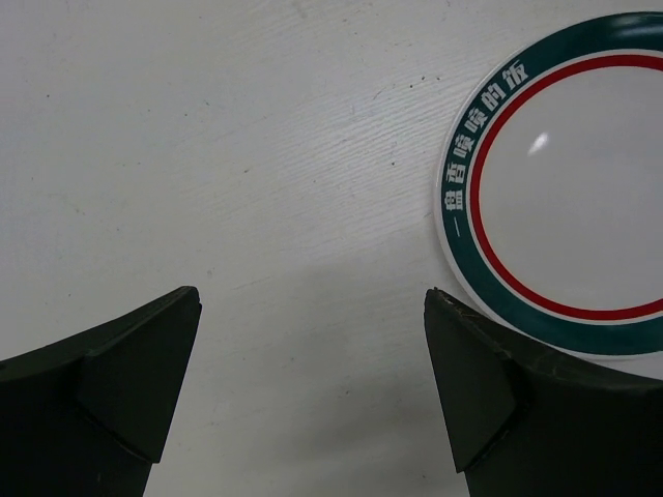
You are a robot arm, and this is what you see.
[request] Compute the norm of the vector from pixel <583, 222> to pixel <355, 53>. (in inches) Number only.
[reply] 6.7
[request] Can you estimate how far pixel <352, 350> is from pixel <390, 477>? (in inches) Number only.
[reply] 3.3
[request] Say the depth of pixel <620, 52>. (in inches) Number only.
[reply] 8.5
